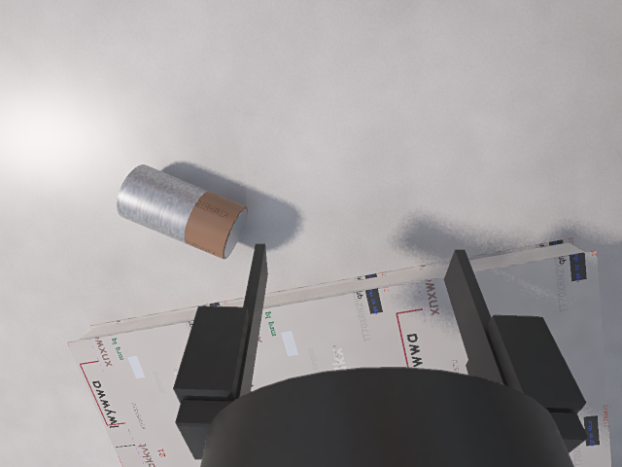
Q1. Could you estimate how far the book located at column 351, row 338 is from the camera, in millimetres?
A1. 174 millimetres.

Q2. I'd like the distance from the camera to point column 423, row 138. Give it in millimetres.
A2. 164 millimetres.

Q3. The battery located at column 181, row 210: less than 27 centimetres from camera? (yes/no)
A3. Yes.

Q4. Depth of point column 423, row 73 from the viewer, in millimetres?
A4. 157 millimetres.

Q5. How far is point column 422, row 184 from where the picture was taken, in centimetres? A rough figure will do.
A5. 17 centimetres.

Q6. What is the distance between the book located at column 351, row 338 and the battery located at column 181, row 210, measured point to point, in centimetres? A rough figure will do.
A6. 9 centimetres.

